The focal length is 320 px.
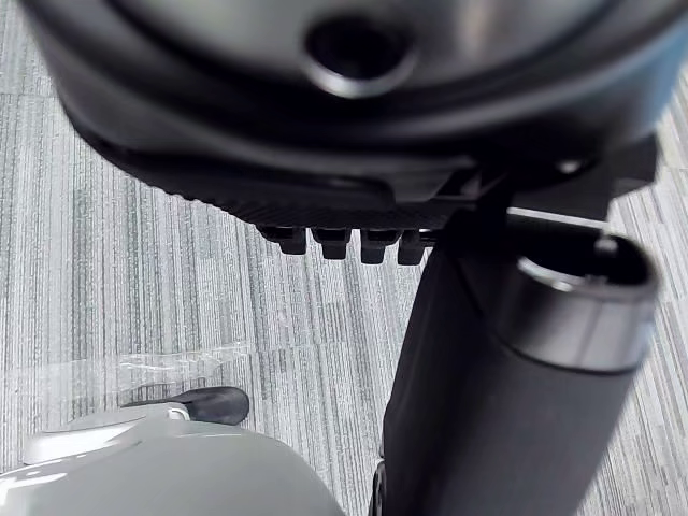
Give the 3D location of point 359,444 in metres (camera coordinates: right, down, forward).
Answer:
(0.005, 0.331, 0.619)

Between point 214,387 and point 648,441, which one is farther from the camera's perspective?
point 648,441

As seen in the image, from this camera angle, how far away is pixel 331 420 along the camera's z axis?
0.609 m

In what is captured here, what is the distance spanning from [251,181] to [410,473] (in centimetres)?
6.7

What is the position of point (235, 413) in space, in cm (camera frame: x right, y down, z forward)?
(-19.5, 22.5, 51.6)

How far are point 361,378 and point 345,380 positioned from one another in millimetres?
34

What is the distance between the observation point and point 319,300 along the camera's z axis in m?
0.637

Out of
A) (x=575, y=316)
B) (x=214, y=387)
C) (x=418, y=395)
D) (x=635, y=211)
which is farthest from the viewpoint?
(x=635, y=211)

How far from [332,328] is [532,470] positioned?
59.6cm

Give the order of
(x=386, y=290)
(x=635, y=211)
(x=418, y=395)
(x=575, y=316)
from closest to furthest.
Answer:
1. (x=575, y=316)
2. (x=418, y=395)
3. (x=386, y=290)
4. (x=635, y=211)

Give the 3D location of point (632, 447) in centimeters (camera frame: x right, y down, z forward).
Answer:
(62.7, 39.7, 71.8)

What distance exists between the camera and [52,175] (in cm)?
54.7

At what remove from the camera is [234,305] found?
590 millimetres

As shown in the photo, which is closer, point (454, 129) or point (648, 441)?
point (454, 129)

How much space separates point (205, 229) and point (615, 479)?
100.2 centimetres

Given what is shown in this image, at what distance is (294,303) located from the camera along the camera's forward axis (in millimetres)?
619

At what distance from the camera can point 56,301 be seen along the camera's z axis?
522 millimetres

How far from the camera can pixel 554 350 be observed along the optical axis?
0.140 ft

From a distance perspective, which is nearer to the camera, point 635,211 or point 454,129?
point 454,129

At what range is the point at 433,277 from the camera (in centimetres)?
6.1

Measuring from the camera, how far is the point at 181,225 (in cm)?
58.8

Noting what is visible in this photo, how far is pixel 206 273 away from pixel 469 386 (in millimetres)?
610

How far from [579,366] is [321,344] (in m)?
0.604
